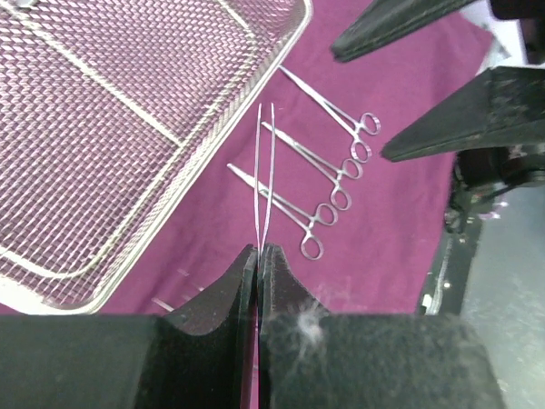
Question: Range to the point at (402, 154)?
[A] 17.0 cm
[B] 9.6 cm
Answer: A

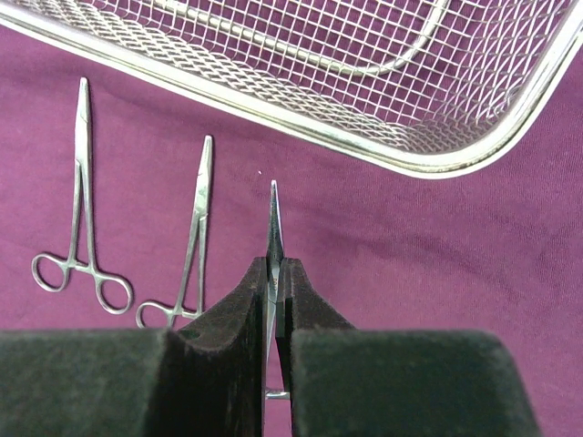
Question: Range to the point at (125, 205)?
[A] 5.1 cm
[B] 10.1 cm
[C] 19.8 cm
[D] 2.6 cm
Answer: C

